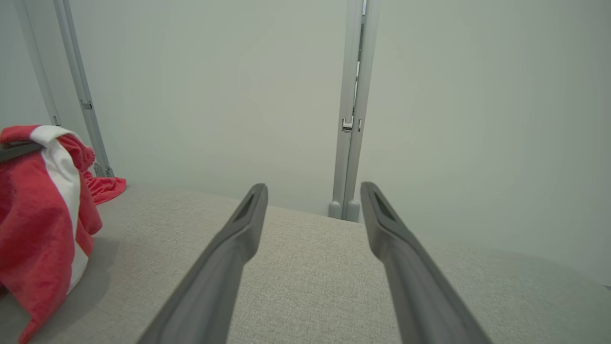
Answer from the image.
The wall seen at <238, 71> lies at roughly 66.4 cm from the camera.
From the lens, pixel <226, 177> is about 80.3 cm away.
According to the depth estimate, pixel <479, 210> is 63.7 cm from the camera.
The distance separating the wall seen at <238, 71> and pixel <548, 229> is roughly 94.8 cm.
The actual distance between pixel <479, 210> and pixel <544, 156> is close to 19.7 cm.
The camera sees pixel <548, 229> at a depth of 60.6 cm.
